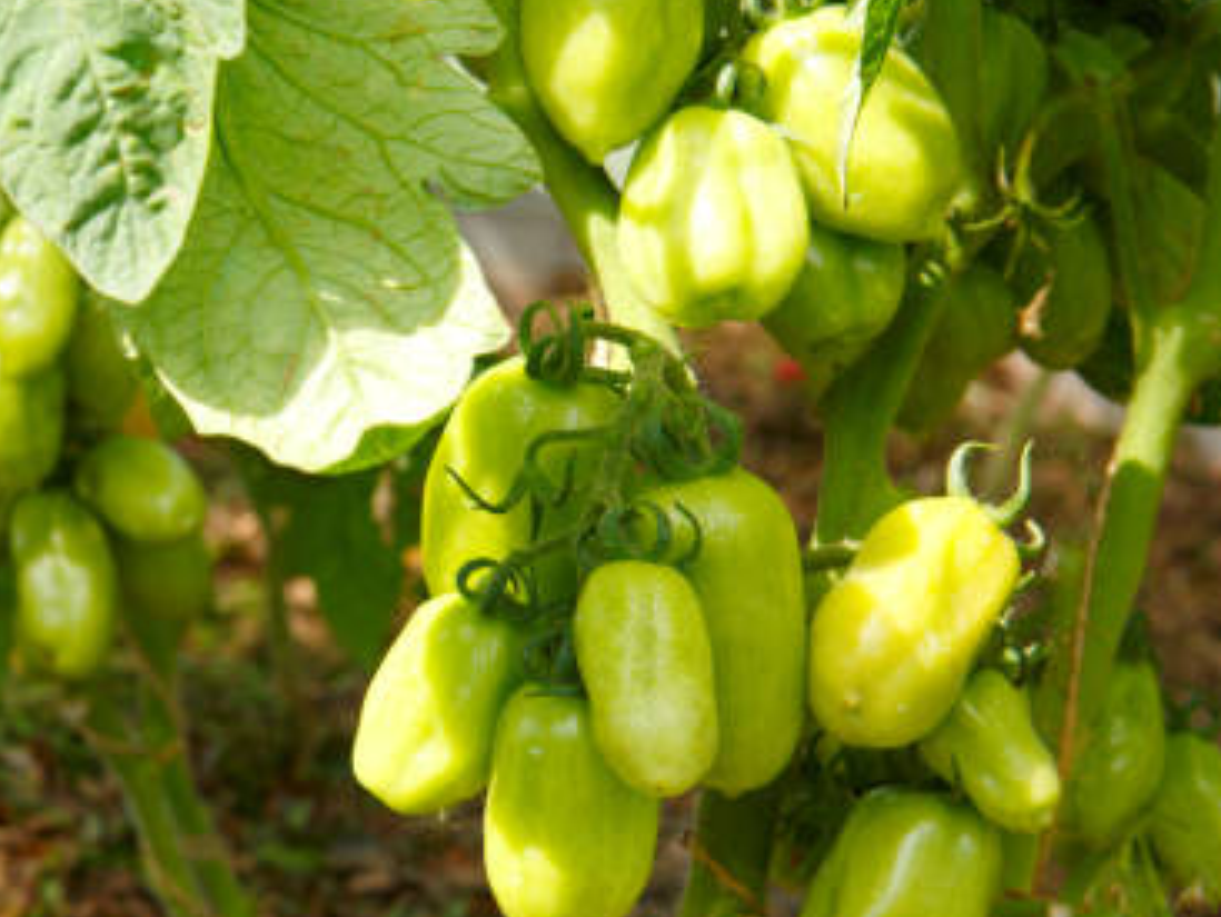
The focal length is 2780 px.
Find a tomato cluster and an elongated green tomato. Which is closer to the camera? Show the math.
Tomato cluster: pixel (11, 448), depth ~ 89.1 cm
Elongated green tomato: pixel (748, 621), depth ~ 60.6 cm
Compare the depths: 60.6 < 89.1
Answer: elongated green tomato
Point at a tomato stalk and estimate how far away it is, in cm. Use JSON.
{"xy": [198, 881], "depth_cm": 108.0}
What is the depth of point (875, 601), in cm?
60.9
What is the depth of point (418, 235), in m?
0.61
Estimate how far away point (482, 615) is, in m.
0.61
